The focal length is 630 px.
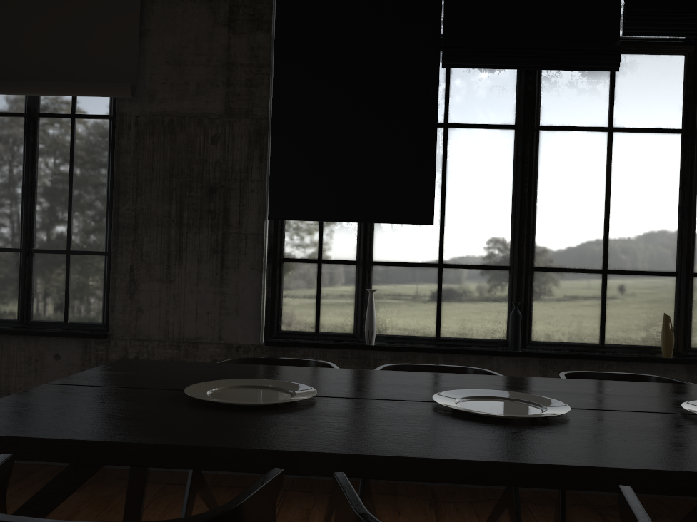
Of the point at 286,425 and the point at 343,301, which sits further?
the point at 343,301

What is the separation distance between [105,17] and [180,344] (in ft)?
8.12

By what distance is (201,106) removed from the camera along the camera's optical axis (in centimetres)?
468

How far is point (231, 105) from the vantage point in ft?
15.3

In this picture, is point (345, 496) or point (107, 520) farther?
point (107, 520)

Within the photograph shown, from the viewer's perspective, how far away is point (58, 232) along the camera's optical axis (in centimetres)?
481

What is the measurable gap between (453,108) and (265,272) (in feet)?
6.05

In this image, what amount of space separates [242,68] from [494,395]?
3.14 m

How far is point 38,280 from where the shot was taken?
4805 mm

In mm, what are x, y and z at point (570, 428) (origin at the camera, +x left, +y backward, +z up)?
(-772, -2189, -581)

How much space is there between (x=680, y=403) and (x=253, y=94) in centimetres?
341

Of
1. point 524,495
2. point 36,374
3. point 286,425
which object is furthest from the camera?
point 36,374

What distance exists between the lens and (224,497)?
4.14 m

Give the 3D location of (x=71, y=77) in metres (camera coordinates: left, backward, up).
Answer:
(2.03, -4.67, 1.35)

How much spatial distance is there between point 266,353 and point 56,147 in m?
2.25

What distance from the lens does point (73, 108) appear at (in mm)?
4816

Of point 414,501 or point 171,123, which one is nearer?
point 414,501

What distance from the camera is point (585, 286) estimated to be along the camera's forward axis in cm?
463

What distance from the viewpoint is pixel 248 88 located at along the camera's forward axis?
15.3ft

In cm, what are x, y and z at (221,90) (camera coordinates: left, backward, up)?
(94, -467, 126)

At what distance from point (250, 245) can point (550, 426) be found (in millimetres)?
2904

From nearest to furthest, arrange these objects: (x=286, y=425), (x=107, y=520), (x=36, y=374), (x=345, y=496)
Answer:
(x=345, y=496) → (x=286, y=425) → (x=107, y=520) → (x=36, y=374)

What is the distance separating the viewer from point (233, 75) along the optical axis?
15.3ft
